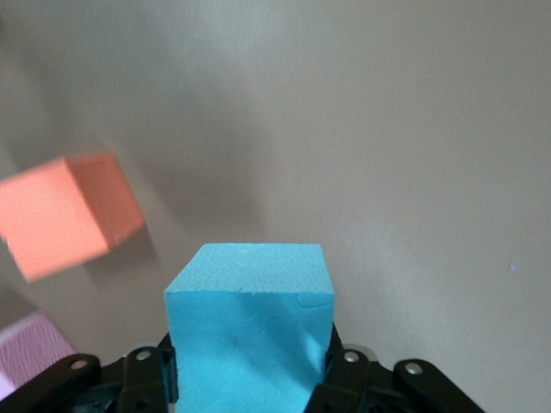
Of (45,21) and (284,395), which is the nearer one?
(284,395)

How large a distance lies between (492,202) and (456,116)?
0.077 metres

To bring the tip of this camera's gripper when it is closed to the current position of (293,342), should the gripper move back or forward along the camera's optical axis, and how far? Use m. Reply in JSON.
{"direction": "back", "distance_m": 0.047}

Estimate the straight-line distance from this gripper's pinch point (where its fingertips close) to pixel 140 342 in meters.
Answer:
0.177

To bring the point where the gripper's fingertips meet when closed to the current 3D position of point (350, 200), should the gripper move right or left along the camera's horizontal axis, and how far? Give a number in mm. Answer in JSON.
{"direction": "right", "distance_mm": 68}

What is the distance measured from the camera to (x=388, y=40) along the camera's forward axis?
24.0 centimetres

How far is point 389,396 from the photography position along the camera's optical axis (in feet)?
0.338

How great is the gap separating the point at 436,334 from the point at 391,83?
0.217 meters

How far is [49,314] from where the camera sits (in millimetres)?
285

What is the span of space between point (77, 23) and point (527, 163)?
354mm

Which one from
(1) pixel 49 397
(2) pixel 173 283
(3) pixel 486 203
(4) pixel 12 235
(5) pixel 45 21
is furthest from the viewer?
(3) pixel 486 203

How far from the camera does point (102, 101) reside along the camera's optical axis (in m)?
0.247

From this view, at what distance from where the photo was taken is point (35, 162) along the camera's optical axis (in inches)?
10.10

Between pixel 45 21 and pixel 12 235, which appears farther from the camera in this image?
pixel 45 21

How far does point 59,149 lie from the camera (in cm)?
25.5

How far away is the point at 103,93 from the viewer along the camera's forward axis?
0.246m

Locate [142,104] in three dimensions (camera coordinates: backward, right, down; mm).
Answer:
(-248, -101, -79)

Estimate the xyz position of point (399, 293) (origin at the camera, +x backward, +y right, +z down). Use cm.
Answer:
(-28.4, 10.4, 7.2)

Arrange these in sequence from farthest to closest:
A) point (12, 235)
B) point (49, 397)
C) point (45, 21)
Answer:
point (45, 21) > point (12, 235) > point (49, 397)

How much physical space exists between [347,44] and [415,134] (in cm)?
8.4

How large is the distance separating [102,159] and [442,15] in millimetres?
265

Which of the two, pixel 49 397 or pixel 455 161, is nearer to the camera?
pixel 49 397

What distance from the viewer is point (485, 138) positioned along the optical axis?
0.256 meters

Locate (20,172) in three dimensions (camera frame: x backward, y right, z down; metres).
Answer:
(-0.258, -0.201, -0.029)

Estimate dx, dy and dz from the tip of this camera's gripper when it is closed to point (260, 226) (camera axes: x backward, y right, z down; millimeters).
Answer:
(-106, -4, -49)

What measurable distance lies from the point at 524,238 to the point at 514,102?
111 mm

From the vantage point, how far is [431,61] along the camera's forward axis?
0.244 meters
